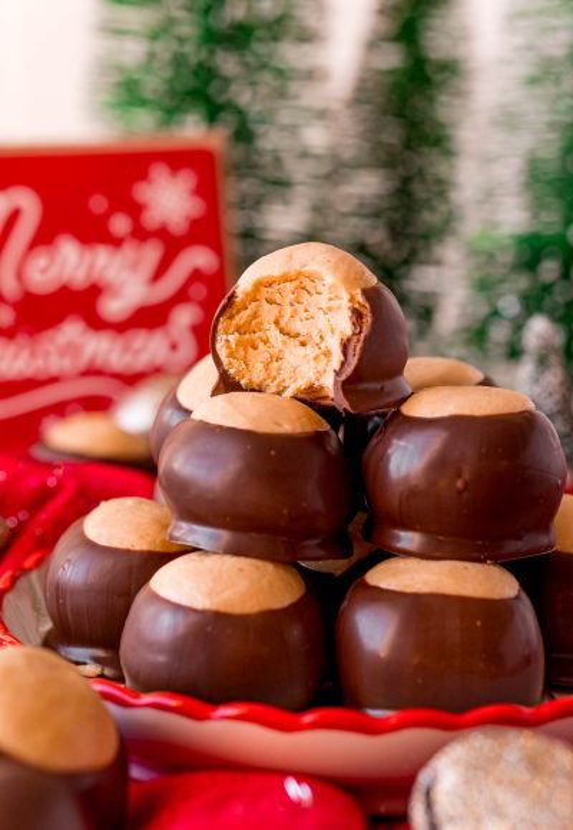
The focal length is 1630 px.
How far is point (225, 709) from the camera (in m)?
0.236
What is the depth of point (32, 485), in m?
0.371
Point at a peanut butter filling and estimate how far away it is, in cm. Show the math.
Pixel: (228, 584)
Edges: (152, 578), (304, 588)
Span in the image = √((304 − 152)² + (588 − 578)²) = 152 px
Physical span ≈ 2.3 cm
Distance from the camera = focal length × physical span / span in the image = 1630 × 2.3 / 152 = 24.7 cm
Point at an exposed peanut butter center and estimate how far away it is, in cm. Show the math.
Pixel: (292, 319)
Edges: (245, 388), (343, 251)
Span in the image = √((343 − 245)² + (388 − 251)²) = 168 px
Physical span ≈ 2.8 cm
Distance from the camera = focal length × physical span / span in the image = 1630 × 2.8 / 168 = 27.2 cm
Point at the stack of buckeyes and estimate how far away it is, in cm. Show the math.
Pixel: (300, 501)
Edges: (50, 613), (549, 428)
Span in the image = √((549 − 50)² + (613 − 428)²) = 532 px
Physical span ≈ 8.1 cm
Distance from the camera = focal length × physical span / span in the image = 1630 × 8.1 / 532 = 24.8 cm
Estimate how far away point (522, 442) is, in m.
0.249
